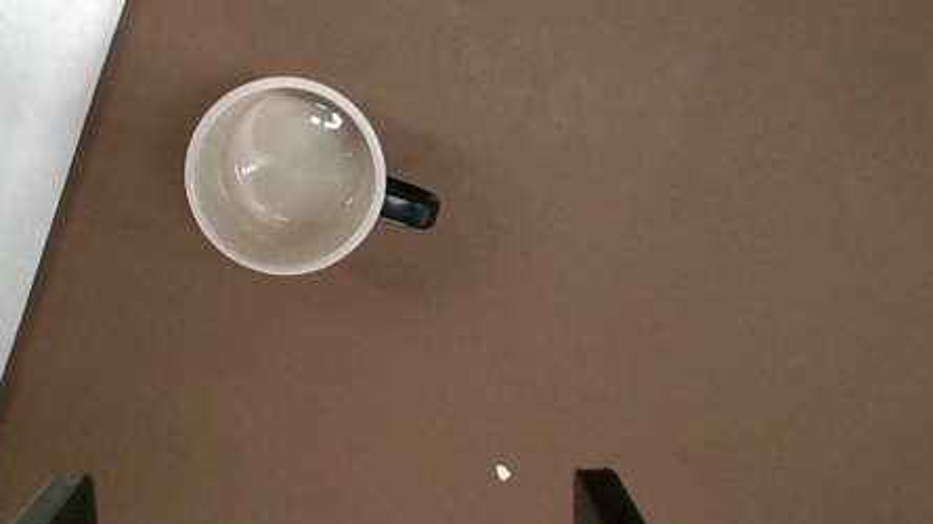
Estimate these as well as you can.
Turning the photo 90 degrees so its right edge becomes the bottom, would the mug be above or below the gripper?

Above

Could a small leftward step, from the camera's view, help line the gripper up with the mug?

Yes

